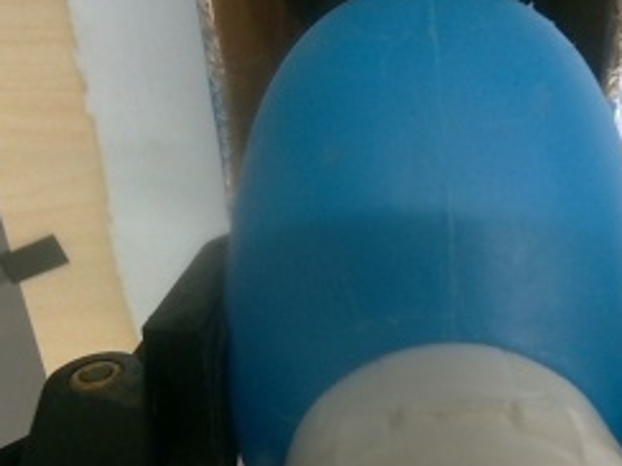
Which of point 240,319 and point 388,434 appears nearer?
point 388,434

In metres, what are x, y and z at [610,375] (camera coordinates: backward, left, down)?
(-0.069, -0.039, 0.019)

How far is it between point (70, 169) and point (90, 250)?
55 mm

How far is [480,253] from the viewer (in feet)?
0.219

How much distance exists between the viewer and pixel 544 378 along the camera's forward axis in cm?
6.1

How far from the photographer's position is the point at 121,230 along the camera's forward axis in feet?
1.166

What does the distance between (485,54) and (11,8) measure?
13.13 inches

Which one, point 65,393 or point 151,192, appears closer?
point 65,393

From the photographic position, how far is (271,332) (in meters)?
0.074

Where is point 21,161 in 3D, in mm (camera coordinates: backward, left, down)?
(-359, 179, -45)

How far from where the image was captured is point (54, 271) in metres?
0.383

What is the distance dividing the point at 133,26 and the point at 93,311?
19.1 centimetres

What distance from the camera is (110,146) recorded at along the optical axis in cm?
33.7

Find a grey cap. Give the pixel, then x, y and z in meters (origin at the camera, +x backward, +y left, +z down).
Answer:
(465,449), at (-0.050, -0.014, 0.020)

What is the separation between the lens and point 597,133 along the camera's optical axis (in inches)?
2.94

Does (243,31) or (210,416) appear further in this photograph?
(243,31)

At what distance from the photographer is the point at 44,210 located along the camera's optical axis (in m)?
0.368

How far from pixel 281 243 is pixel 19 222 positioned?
0.352 m
